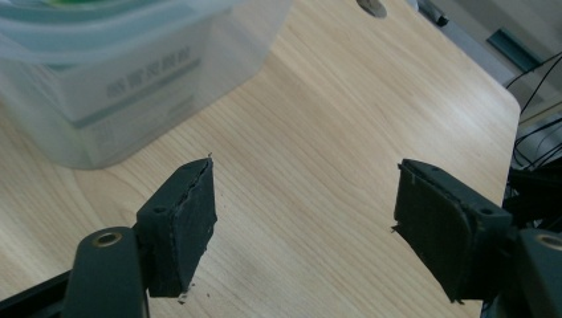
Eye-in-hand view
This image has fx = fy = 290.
how far between pixel (x=236, y=216) and pixel (x=399, y=97)
Report lengths in mm.

221

Would you say pixel (x=444, y=104) sits under 600 mm away from the camera?

yes

How much distance separates the camera from pixel (x=272, y=69) (mm)?

252

what's the real distance pixel (x=444, y=104) to pixel (x=272, y=69)
Report lengths in mm.

211

Need depth of pixel (x=460, y=151) from the camera. Report lengths in mm.

298

Compute the norm of the vector from pixel (x=460, y=151) to pixel (x=512, y=186). Report lengths in mm.

1057

What's farther from the viewpoint: pixel (x=399, y=97) or pixel (x=512, y=186)?

pixel (x=512, y=186)

I'd like the distance from the camera to pixel (x=472, y=93). Report lengths in mm.

365

